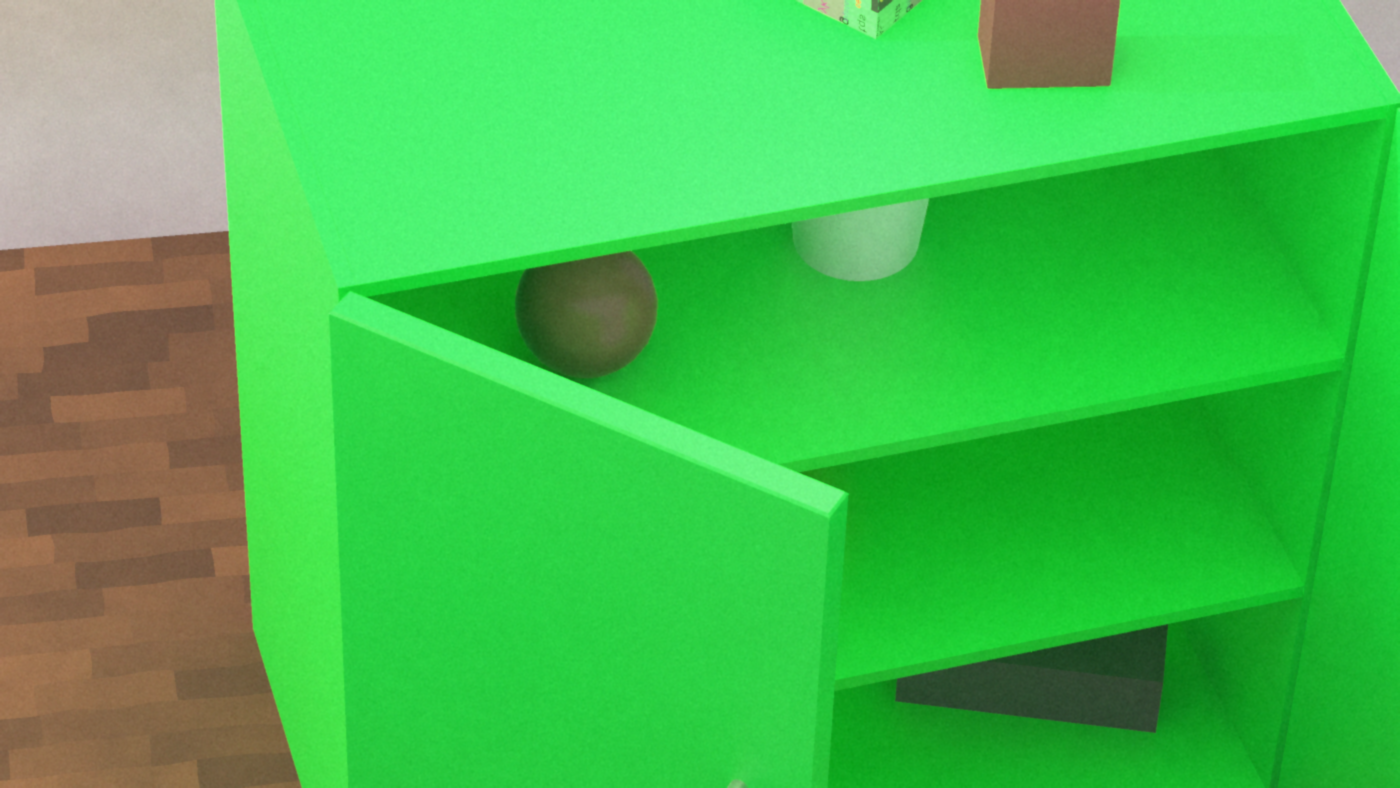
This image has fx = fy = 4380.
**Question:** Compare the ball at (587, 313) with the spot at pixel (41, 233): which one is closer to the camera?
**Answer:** the ball at (587, 313)

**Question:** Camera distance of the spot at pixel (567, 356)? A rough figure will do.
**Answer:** 1.7 m

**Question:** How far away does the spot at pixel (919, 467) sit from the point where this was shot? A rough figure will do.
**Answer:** 1.9 m

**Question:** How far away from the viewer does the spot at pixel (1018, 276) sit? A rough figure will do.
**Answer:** 1.8 m

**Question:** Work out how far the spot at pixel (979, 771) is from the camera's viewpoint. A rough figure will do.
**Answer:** 2.0 m

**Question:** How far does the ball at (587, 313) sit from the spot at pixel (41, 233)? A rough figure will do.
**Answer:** 0.7 m

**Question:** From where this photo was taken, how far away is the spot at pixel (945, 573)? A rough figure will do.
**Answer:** 1.9 m

